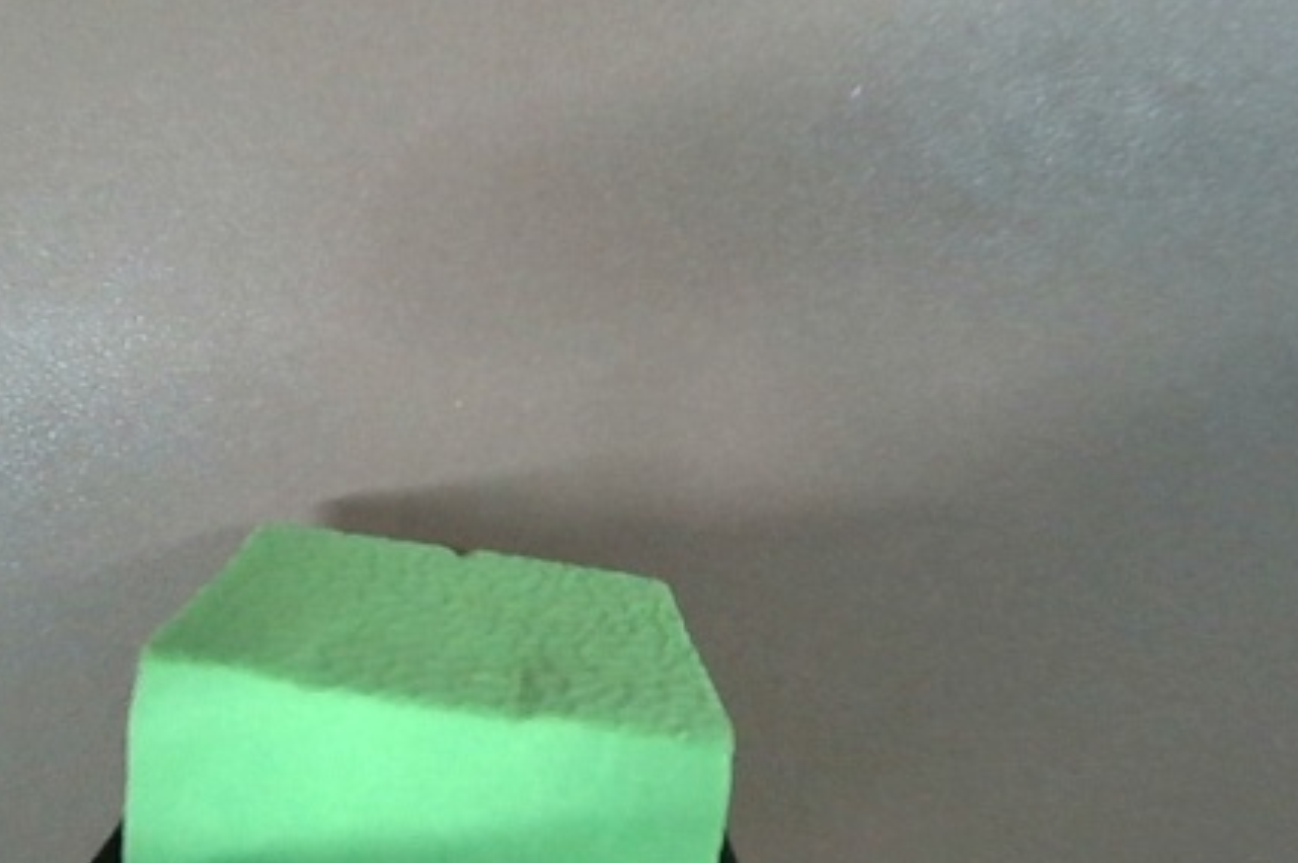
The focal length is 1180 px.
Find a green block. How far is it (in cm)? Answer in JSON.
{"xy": [427, 776], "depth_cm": 11.9}
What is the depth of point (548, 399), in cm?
18.4
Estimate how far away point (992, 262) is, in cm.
18.0
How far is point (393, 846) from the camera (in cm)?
12.0
